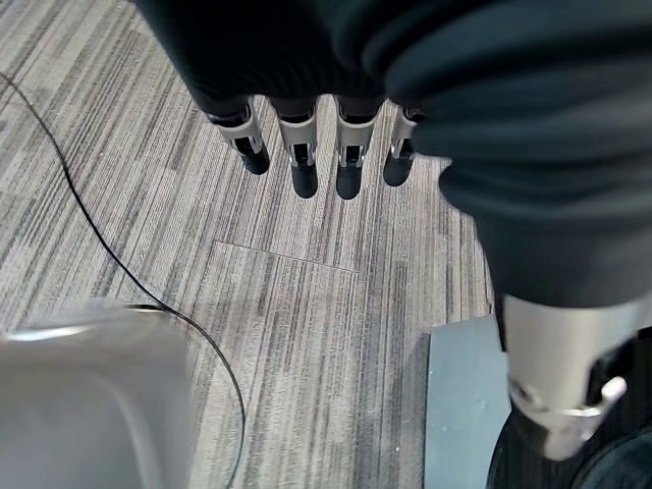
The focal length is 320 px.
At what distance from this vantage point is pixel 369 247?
2.320 ft

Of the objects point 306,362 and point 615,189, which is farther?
point 306,362

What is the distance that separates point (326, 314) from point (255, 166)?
0.49m

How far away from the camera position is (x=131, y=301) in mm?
545

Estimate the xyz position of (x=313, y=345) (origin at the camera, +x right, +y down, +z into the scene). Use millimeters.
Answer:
(-37, 158, 606)

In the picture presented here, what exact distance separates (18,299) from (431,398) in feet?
2.31

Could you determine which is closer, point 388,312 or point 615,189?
point 615,189

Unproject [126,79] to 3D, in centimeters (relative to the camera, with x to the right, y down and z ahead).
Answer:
(-42.9, -38.2, 66.5)

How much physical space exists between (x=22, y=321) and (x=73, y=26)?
62.0 centimetres

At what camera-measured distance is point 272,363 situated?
577 millimetres

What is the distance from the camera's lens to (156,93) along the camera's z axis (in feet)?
2.21

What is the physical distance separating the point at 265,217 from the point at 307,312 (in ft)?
0.70

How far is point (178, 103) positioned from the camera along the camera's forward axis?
2.238 ft

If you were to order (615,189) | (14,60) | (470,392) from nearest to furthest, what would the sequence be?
(615,189) < (470,392) < (14,60)

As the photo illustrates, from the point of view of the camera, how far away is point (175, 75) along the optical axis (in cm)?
70.1

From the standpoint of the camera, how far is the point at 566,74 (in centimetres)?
4.1

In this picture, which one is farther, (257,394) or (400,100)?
(257,394)

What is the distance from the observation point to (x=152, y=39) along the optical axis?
0.71 m

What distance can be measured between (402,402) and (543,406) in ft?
1.99

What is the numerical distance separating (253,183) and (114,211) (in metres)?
0.26

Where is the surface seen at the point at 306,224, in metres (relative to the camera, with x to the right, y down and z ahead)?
(-0.057, -0.082, 0.680)

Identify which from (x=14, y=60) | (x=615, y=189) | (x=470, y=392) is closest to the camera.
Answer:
(x=615, y=189)

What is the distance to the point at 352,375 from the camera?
609 millimetres
